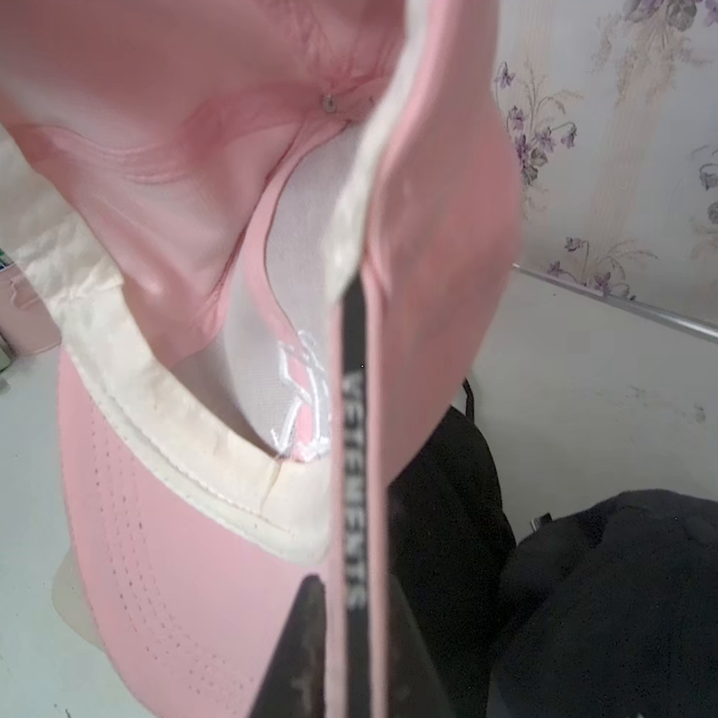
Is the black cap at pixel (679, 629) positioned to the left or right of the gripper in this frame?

Right

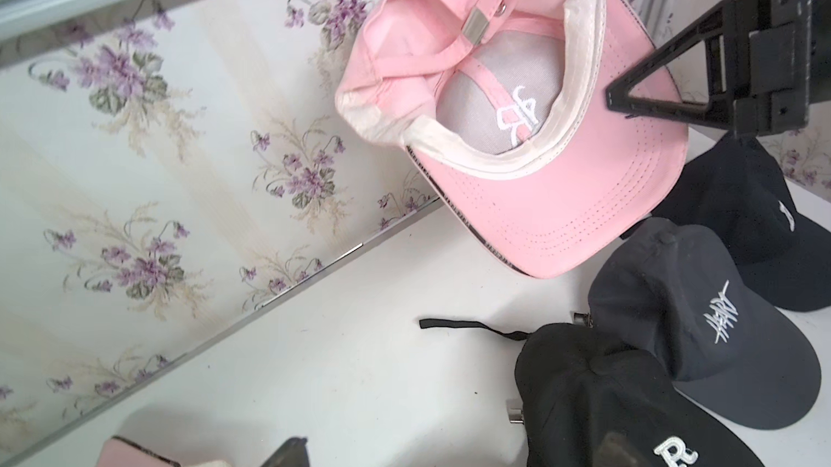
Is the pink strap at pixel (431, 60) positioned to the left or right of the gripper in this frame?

Left

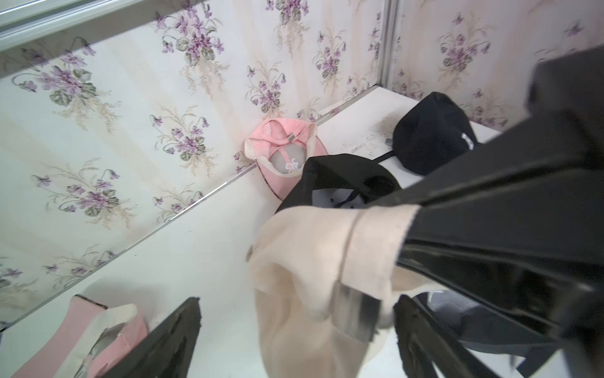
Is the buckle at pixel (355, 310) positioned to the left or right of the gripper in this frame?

Right

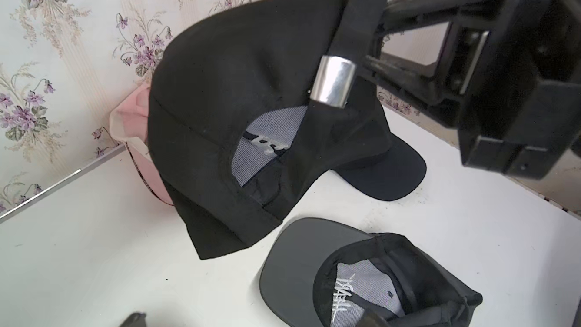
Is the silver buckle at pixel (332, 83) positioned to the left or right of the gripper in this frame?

Right

